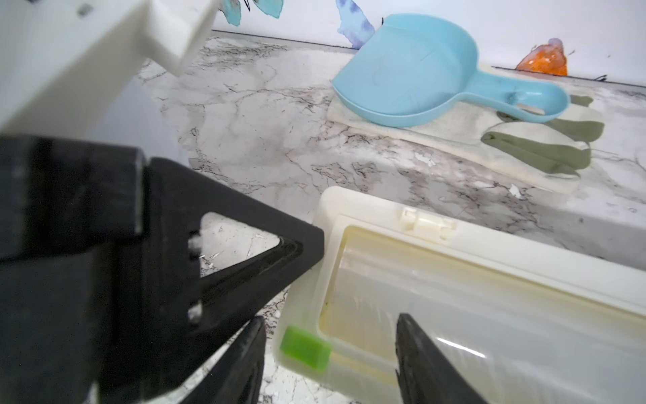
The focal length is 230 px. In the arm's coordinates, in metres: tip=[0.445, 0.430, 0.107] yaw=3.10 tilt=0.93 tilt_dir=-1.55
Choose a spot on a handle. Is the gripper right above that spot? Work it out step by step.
Handle: pixel (496, 91)
Where the gripper would land: (334, 326)
Gap right in the image ~ 0.153 m
Gap up in the image ~ 0.182 m
Image right, in the arm's axes = (cos(yaw), sin(yaw)) = (cos(3.10), sin(3.10)) = (-0.999, 0.042)
Image up, in the arm's axes = (-sin(yaw), cos(yaw)) = (-0.042, -0.999)
Move = gap right * image right + gap up * image up = 0.153 * (-0.999, 0.042) + 0.182 * (-0.042, -0.999) = (-0.160, -0.175) m
Target = tip + move = (0.445, 0.430) + (-0.160, -0.175) = (0.285, 0.255) m
Distance to move = sqrt((-0.160)**2 + (-0.175)**2) = 0.237 m
Lined up (within 0.02 m)? 0.237 >= 0.02, so no
